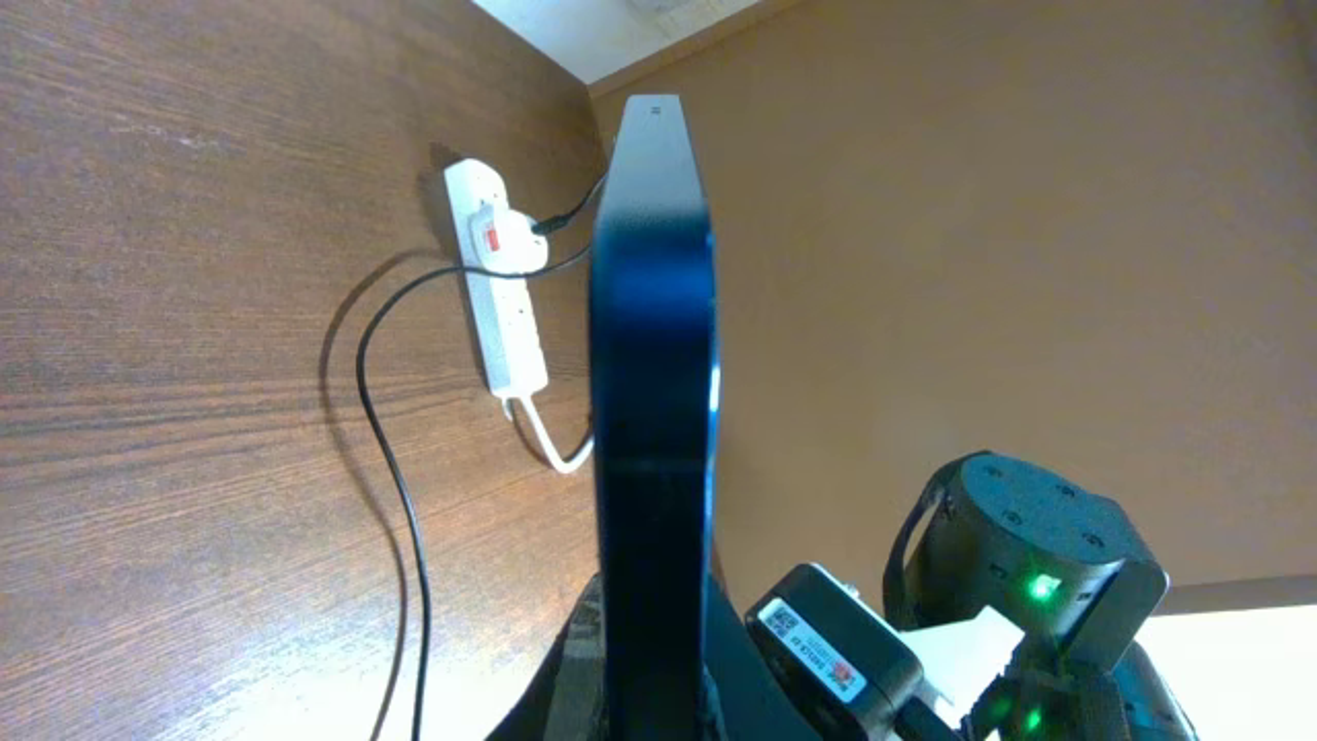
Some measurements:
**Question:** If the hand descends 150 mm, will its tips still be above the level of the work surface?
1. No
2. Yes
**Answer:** 2

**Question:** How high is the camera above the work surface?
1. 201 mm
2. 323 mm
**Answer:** 2

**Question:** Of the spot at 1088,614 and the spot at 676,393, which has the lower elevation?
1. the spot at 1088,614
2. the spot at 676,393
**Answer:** 2

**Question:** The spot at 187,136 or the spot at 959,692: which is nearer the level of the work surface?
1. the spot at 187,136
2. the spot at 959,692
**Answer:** 1

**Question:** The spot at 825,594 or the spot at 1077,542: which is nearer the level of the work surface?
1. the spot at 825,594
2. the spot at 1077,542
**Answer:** 1

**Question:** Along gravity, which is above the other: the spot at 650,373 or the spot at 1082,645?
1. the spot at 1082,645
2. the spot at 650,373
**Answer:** 1

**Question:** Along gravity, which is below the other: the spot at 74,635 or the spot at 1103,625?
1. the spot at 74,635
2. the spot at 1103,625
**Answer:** 1

